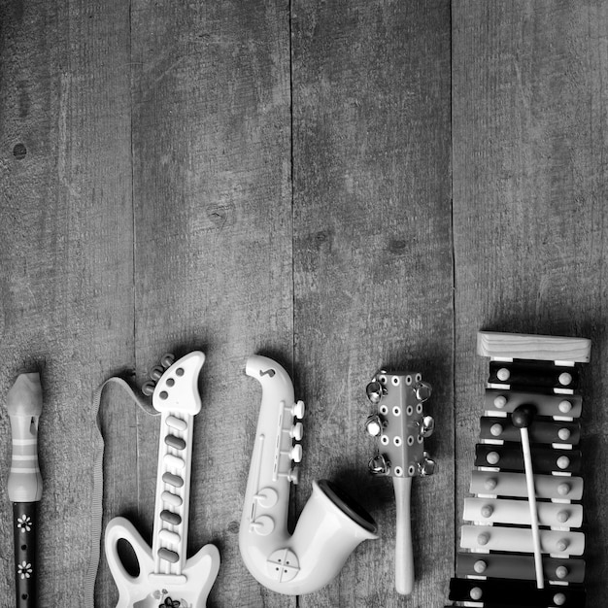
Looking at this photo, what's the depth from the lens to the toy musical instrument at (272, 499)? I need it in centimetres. 98.6 cm.
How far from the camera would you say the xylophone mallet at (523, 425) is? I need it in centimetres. 94.7 cm.
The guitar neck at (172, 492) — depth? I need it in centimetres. 100.4 cm.
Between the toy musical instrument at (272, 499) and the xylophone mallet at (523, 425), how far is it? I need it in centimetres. 21.8 cm.
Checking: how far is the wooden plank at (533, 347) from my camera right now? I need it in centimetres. 96.1 cm.
